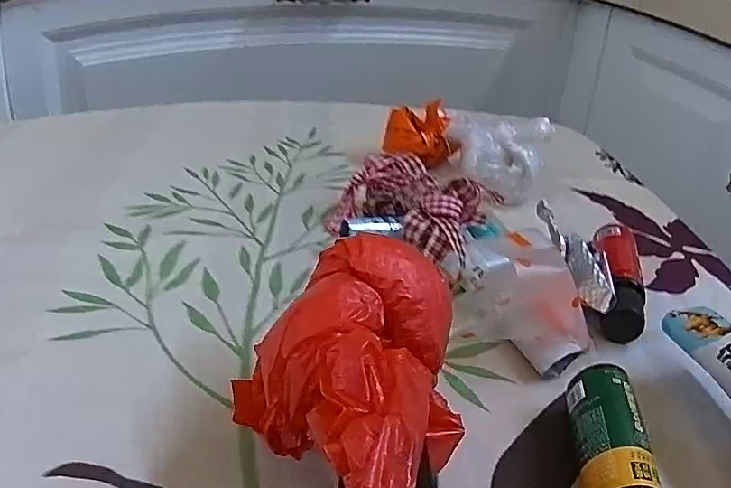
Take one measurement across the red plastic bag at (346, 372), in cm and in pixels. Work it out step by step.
Physical size ≈ 5.2 cm
Edges: (275, 322), (454, 449)
Size in the image = √((454 - 275)² + (449 - 322)²) = 219 px
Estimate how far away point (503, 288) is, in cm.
18.1
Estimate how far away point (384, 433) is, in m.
0.11
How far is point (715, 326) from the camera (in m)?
0.18
